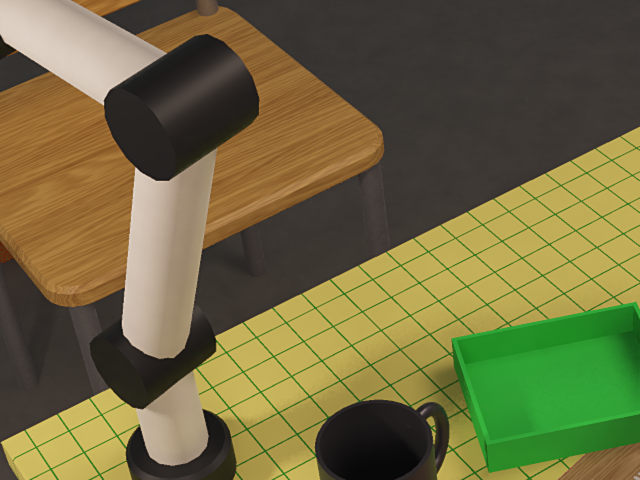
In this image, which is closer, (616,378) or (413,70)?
(616,378)

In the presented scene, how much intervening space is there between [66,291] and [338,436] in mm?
709

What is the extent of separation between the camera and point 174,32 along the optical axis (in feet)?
6.90

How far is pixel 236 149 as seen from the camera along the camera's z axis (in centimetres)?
188.9

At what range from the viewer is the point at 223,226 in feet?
5.88

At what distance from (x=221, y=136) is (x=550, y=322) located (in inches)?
16.66

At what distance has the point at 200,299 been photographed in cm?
239.3

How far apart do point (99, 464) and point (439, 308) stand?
29.9 centimetres

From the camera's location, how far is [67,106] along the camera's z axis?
199.9cm

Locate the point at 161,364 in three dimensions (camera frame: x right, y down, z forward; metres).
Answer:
(-0.106, 0.083, 1.080)

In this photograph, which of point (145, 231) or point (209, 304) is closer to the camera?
point (145, 231)

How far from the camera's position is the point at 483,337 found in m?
1.23

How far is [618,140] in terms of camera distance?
1.44 metres

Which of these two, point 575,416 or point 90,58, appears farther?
point 575,416

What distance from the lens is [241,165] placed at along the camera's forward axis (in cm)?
186.4

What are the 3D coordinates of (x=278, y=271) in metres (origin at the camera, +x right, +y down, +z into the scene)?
(-0.062, 0.047, 2.421)

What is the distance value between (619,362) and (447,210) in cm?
126.8
